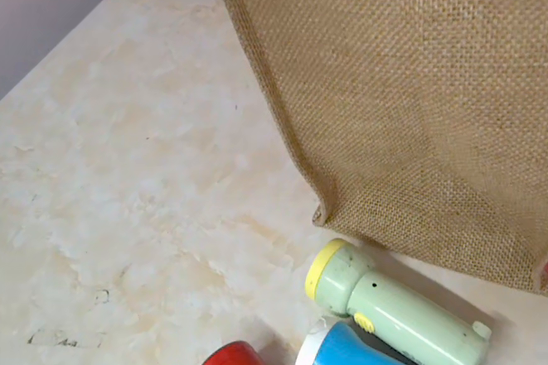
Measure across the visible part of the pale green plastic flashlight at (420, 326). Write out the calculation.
Actual size ≈ 12.0 cm
Edge pixels: (313, 262), (480, 362)
Size in the image = √((480 - 313)² + (362 - 262)²) = 195 px
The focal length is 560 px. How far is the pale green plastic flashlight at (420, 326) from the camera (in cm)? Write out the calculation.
Distance = focal length × actual size / size in the image = 560 × 12.0 / 195 = 34.5 cm
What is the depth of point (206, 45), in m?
0.563
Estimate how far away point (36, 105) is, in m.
0.587
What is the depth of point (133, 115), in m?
0.543
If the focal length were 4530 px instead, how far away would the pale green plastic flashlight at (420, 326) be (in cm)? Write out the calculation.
Distance = focal length × actual size / size in the image = 4530 × 12.0 / 195 = 278.8 cm
